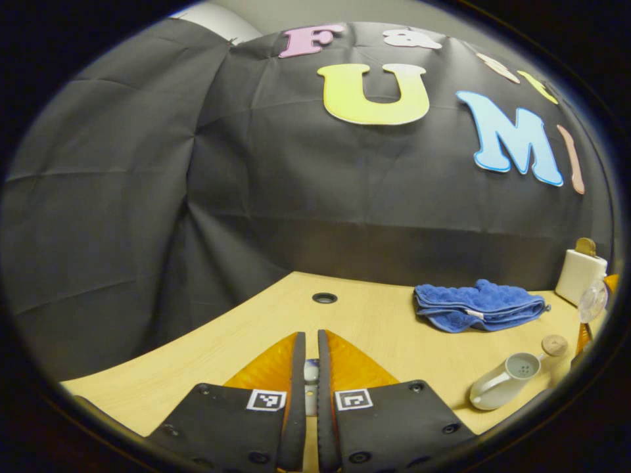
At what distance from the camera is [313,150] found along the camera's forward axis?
53.7 centimetres

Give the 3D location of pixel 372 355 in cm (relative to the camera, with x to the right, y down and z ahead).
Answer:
(8.4, 19.5, 25.1)

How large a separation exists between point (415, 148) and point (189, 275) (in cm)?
86.6

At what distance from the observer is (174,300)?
0.60m

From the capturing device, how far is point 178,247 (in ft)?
2.04

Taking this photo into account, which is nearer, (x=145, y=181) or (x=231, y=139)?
(x=145, y=181)

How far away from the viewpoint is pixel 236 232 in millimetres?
653

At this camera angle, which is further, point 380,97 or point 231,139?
point 231,139

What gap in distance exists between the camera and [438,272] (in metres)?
0.49

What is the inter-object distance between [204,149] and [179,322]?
2.375ft

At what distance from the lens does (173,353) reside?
18.7cm

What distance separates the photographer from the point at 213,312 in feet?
2.25

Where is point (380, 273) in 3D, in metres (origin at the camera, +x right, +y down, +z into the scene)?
(0.179, 0.116, 0.553)

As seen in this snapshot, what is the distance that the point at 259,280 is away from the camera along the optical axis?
669mm

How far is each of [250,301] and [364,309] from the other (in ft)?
0.80

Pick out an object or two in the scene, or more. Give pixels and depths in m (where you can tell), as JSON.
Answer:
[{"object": "white toaster", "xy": [579, 276]}, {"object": "teapot lid", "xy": [310, 376]}, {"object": "folded blue towel", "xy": [477, 305]}, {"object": "wooden table", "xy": [217, 355], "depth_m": 0.213}]

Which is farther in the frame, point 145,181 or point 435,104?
point 145,181

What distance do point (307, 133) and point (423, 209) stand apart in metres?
0.39
